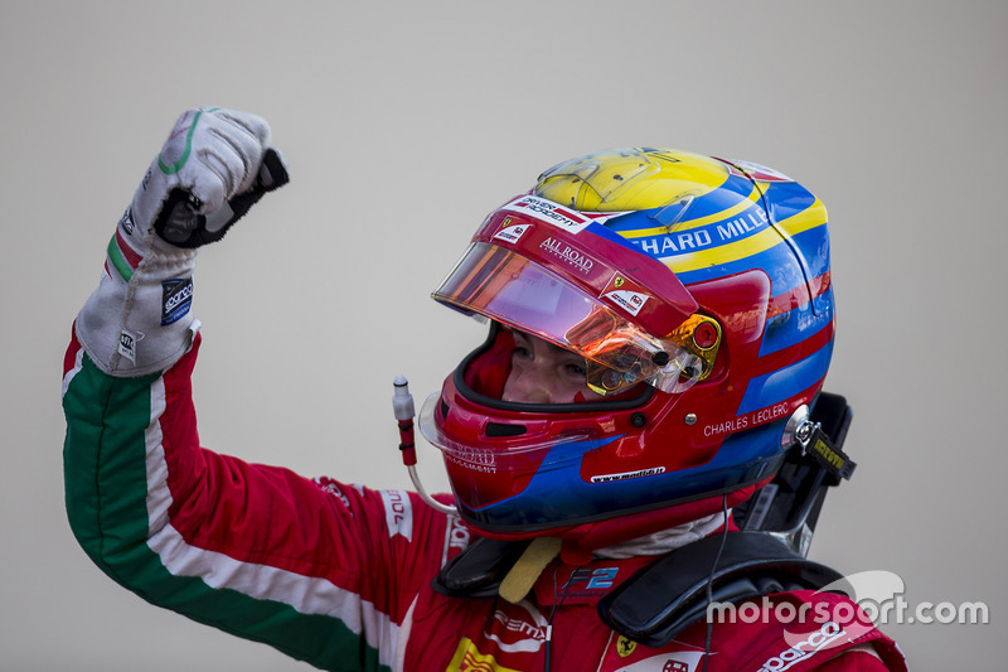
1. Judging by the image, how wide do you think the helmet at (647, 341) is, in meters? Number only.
0.293
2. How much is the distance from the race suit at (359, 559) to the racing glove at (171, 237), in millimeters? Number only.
340
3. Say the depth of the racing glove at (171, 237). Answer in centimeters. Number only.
107.7
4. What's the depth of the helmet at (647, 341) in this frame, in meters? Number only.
1.152
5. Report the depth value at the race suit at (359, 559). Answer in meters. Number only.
1.271
